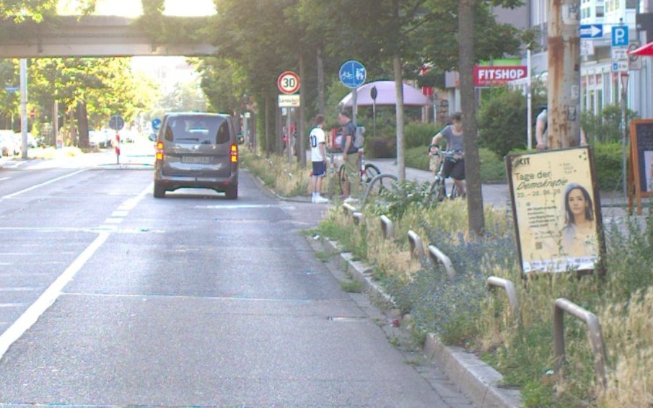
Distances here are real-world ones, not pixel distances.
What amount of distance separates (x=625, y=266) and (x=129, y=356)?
341cm

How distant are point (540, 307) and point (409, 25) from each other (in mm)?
16090

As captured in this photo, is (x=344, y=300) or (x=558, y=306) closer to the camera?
(x=558, y=306)

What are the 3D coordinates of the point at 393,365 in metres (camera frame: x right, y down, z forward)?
(0.45, 1.08, 16.75)

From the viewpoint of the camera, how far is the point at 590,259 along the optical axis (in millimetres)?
17327

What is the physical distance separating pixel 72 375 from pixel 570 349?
3147 mm

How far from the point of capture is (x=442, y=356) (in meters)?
17.7

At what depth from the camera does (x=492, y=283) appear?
54.9ft

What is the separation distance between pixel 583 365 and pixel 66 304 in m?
8.35

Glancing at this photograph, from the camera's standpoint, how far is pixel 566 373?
1412 centimetres

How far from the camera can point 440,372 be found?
16.4m

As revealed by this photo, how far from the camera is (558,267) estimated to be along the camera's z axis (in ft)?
57.2

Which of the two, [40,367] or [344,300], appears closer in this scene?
[40,367]

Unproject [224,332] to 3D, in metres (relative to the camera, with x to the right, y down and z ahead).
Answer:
(-0.78, 0.98, 18.99)

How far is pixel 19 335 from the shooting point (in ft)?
60.3

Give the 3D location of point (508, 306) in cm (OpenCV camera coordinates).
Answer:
(120, 68, 1646)

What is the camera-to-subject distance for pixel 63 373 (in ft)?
51.2

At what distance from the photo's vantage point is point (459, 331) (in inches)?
659

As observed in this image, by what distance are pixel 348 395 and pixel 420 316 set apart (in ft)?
17.3

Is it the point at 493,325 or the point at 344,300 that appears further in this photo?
the point at 344,300

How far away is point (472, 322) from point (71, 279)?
878 centimetres
